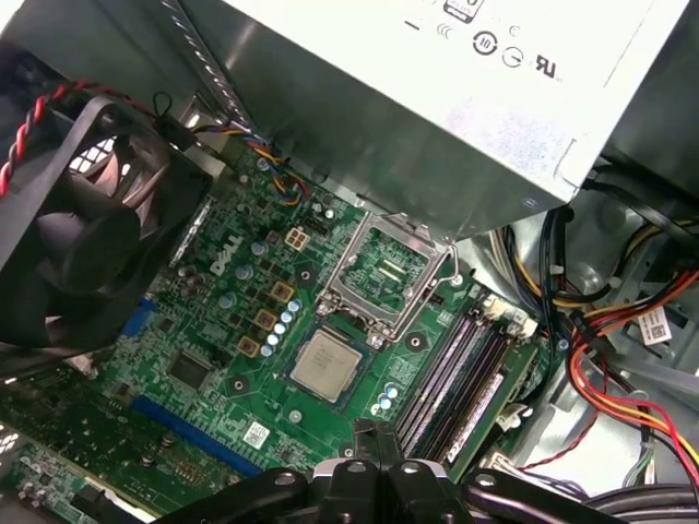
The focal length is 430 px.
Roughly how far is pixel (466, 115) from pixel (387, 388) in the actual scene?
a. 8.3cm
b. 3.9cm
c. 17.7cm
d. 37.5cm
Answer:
c.
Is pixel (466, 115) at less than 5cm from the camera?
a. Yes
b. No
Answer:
b.
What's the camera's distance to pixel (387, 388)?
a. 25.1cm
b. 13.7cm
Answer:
a.
